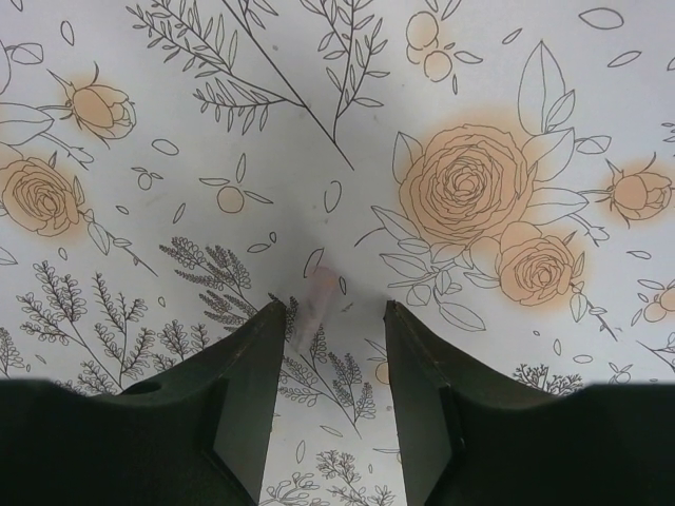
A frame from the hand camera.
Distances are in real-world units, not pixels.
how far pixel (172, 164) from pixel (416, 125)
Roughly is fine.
approximately 8 cm
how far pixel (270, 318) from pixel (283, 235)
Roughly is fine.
approximately 3 cm
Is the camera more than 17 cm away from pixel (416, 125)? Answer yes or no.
no
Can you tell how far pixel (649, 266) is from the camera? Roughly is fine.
approximately 14 cm
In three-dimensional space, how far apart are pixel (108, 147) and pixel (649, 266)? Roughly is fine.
approximately 19 cm
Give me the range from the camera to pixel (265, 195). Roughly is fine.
approximately 14 cm
